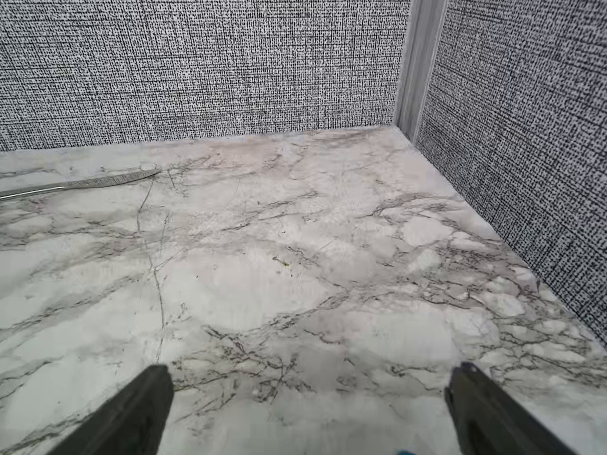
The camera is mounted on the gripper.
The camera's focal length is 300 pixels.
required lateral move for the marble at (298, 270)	Left
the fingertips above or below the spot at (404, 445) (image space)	Above
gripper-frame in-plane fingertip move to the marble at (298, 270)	0.5 in to the left, then 3.1 in down
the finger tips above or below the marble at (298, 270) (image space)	Below
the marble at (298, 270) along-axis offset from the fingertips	6.5 in
